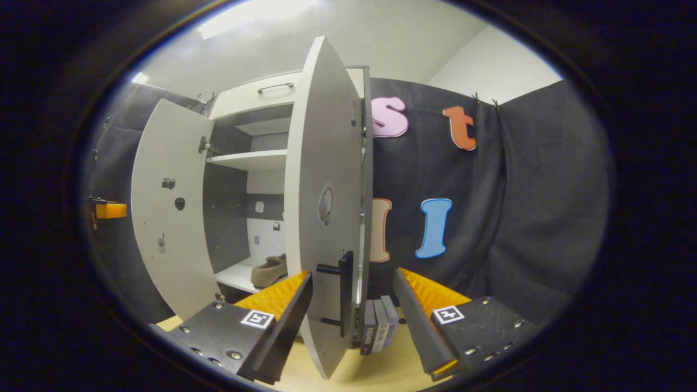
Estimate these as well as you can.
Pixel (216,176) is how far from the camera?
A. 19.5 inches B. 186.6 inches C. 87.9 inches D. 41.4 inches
A. 19.5 inches
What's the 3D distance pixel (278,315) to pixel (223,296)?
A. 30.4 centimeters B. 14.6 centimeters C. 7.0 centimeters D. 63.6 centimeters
D. 63.6 centimeters
